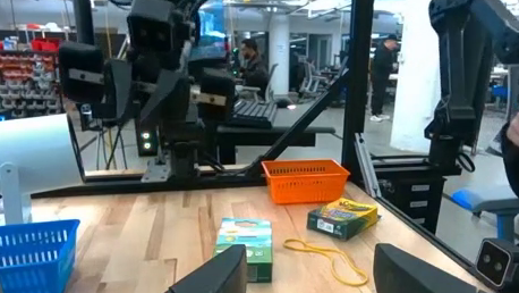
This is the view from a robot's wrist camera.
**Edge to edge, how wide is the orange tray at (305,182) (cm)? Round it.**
15 centimetres

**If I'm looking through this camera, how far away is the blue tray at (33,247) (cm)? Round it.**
45 centimetres

